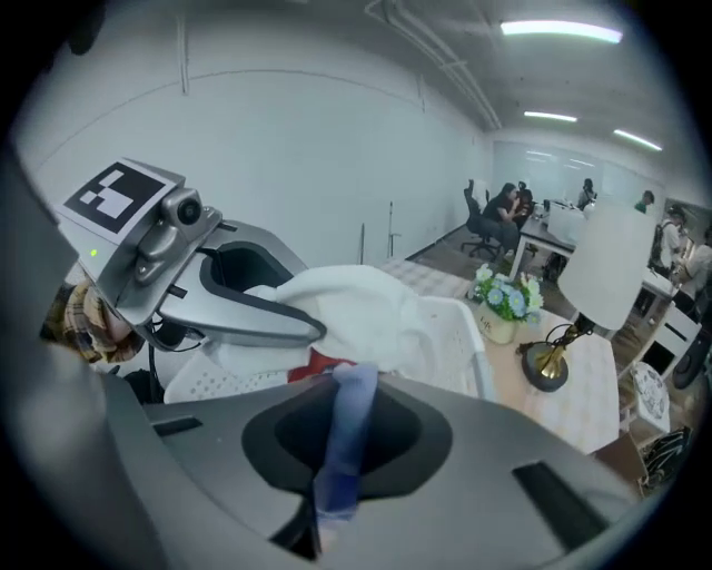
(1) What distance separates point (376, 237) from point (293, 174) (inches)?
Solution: 41.6
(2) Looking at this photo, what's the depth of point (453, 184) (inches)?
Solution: 98.6
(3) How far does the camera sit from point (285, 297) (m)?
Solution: 0.100
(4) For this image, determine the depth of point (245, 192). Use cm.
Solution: 89.7
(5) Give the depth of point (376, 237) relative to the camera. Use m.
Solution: 1.804
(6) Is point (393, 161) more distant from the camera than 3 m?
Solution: no
